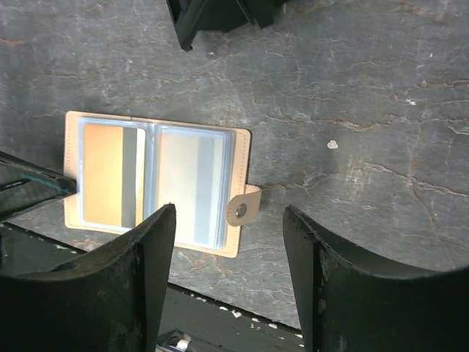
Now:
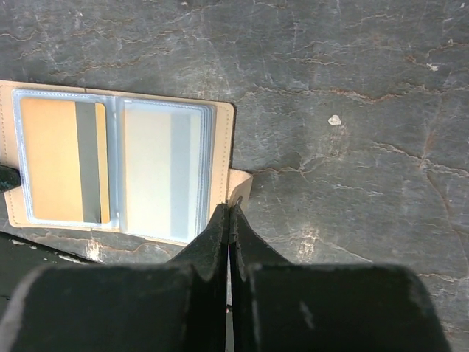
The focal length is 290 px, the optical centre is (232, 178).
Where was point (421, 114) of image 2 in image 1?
[404, 139]
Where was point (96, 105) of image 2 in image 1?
[139, 130]
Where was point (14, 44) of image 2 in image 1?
[77, 84]
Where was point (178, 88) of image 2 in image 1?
[204, 117]
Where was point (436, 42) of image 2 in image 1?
[412, 83]
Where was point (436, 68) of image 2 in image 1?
[414, 103]
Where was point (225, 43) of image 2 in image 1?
[243, 83]
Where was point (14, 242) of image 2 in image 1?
[58, 247]
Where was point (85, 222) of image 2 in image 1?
[122, 227]
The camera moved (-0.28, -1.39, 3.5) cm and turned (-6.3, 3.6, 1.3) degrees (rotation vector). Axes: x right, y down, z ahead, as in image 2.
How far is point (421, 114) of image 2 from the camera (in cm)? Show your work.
In image 1: (404, 139)
Lens distortion: small
Without the rotation = (404, 139) rotated by (6.3, -3.6, -1.3) degrees = (382, 104)
Disparity in x = 382 - 421 = -39 px
Pixels from centre = 382 - 232 = 150 px
Depth = (focal length · move right - pixels from centre · move ahead) / disparity = (290 · (-0.28) - 150 · 3.5) / (-39) = (-81.2 - 525) / (-39) = -606.2 / (-39) = 15.5 cm
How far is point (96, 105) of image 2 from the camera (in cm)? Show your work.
In image 1: (139, 130)
Lens distortion: small
Without the rotation = (139, 130) rotated by (6.3, -3.6, -1.3) degrees = (114, 97)
Disparity in x = 114 - 96 = 18 px
Pixels from centre = 114 - 232 = -118 px
Depth = (focal length · move right - pixels from centre · move ahead) / disparity = (290 · (-0.28) - (-118) · 3.5) / 18 = (-81.2 - (-413)) / 18 = 331.8 / 18 = 18.4 cm
